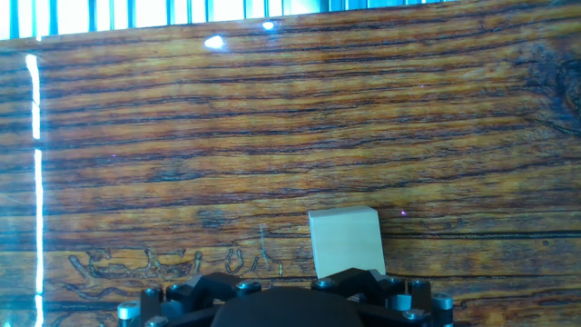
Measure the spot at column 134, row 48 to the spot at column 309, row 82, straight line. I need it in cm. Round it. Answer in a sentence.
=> The distance of the spot at column 134, row 48 from the spot at column 309, row 82 is about 18 centimeters.
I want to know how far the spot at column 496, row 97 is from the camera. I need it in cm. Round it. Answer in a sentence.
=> The camera is separated from the spot at column 496, row 97 by 43 centimeters.
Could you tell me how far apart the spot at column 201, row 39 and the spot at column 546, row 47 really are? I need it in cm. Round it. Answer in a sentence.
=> The actual distance between the spot at column 201, row 39 and the spot at column 546, row 47 is close to 36 centimeters.
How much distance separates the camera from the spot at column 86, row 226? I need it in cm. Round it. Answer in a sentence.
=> In camera coordinates, the spot at column 86, row 226 has a depth of 42 centimeters.
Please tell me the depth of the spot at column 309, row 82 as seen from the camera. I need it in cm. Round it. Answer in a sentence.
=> The spot at column 309, row 82 appears at a camera distance of 43 centimeters.
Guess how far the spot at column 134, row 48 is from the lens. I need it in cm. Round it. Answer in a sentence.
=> Relative to the camera, the spot at column 134, row 48 sits at a depth of 42 centimeters.
